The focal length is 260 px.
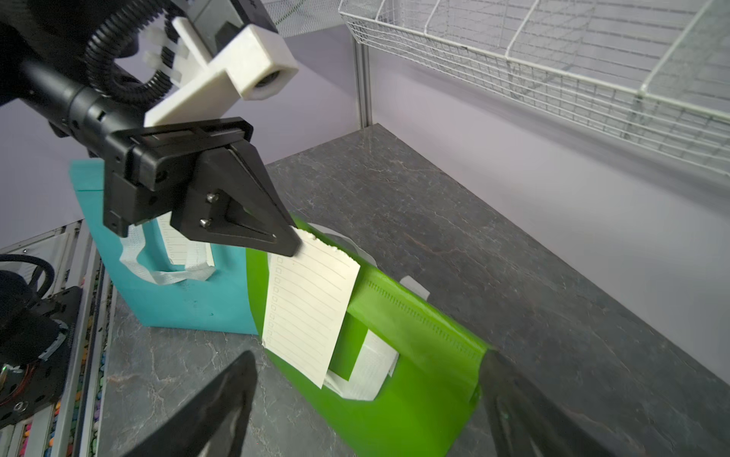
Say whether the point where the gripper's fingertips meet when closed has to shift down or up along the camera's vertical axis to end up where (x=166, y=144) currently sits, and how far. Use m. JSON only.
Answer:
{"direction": "up", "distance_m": 0.091}

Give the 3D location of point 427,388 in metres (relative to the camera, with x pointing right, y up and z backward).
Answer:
(0.041, -0.105, -0.174)

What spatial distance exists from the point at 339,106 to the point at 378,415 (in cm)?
74.7

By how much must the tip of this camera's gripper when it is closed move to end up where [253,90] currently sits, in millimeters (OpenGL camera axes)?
(-61, 115, -40)

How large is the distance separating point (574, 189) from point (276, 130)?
679 millimetres

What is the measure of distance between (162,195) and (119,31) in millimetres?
80

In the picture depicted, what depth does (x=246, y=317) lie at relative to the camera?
370 mm

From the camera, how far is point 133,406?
348mm

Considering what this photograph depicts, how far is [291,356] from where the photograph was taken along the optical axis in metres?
0.23

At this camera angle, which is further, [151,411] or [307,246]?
[151,411]

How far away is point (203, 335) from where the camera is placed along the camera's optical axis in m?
0.41

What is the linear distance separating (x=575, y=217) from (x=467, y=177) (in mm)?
220

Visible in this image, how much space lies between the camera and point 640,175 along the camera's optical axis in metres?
0.32

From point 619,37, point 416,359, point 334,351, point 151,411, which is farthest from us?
point 151,411

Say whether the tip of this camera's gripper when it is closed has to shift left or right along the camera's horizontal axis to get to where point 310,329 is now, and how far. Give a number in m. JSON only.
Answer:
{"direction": "left", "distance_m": 0.046}

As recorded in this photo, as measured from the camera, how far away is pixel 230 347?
15.37 inches

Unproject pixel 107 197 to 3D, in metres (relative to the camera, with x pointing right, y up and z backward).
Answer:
(-0.142, 0.013, -0.140)

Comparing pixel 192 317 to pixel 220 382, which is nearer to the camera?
pixel 220 382

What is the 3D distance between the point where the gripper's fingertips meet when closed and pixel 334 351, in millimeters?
130

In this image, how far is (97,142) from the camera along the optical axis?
0.15 meters

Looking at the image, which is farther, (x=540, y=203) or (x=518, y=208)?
(x=518, y=208)

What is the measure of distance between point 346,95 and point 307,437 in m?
0.76

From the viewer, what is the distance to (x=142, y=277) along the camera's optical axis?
334 millimetres

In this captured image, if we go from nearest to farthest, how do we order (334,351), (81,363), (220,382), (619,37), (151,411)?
1. (220,382)
2. (334,351)
3. (619,37)
4. (151,411)
5. (81,363)

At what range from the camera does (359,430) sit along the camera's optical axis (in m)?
0.25

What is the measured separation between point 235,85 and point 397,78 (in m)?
0.62

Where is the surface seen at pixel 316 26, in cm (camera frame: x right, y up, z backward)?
(-10.0, 36.0, -50.5)
